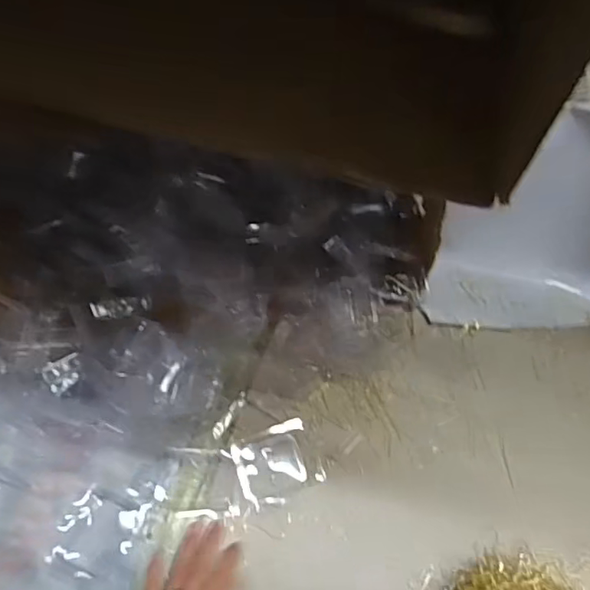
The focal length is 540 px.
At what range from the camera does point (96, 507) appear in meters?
0.558

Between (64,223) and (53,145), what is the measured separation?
0.286ft

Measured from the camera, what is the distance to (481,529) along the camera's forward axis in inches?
22.47

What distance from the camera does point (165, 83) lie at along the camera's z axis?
65.7 cm

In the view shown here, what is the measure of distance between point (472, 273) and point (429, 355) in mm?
146

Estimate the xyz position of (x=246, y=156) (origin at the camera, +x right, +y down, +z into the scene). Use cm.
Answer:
(-6.1, -17.5, 68.0)

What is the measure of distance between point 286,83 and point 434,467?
49.3 centimetres

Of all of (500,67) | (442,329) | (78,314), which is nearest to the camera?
(500,67)

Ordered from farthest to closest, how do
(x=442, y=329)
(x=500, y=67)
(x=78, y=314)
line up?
(x=442, y=329), (x=78, y=314), (x=500, y=67)

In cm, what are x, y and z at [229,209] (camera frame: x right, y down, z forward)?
(-8.1, -10.6, 66.9)

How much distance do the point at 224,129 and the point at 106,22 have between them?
17.4 cm

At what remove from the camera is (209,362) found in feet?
2.066

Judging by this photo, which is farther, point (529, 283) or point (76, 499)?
point (529, 283)

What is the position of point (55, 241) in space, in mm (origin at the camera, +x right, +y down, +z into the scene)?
(-278, -62, 626)

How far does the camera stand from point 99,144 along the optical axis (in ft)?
2.084

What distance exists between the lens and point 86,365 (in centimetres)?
61.7

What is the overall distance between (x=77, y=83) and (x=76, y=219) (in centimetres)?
15.5

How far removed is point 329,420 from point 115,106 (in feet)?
1.479

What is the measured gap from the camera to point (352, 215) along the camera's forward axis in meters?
0.658

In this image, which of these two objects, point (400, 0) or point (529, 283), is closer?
point (400, 0)

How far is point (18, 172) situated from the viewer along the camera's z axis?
59.6 centimetres

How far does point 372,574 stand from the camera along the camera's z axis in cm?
54.9

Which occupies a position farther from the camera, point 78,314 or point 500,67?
point 78,314
